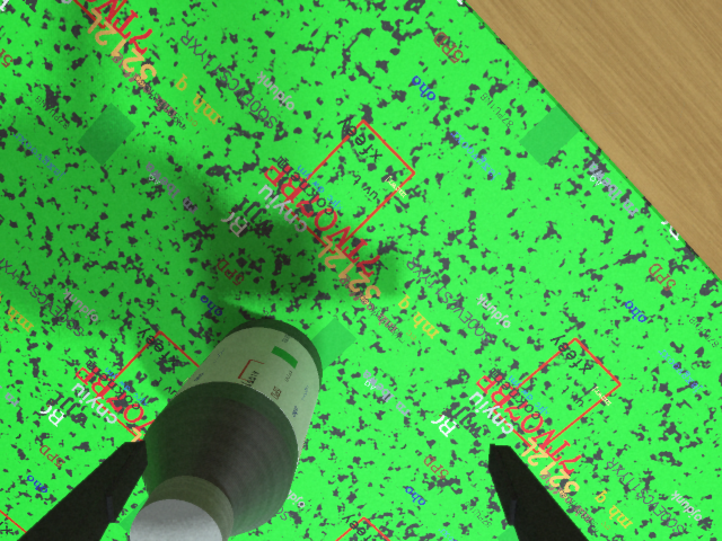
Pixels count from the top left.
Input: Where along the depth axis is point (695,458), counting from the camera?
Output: 31.8 centimeters
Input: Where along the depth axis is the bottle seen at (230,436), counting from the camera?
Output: 21.1 centimeters
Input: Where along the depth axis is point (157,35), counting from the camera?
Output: 28.5 centimeters
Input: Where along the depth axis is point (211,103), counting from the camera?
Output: 29.0 centimeters
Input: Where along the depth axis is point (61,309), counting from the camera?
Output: 31.9 centimeters
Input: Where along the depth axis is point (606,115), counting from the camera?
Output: 102.4 centimeters
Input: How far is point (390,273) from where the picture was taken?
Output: 30.4 centimeters
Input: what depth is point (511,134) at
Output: 28.5 centimeters
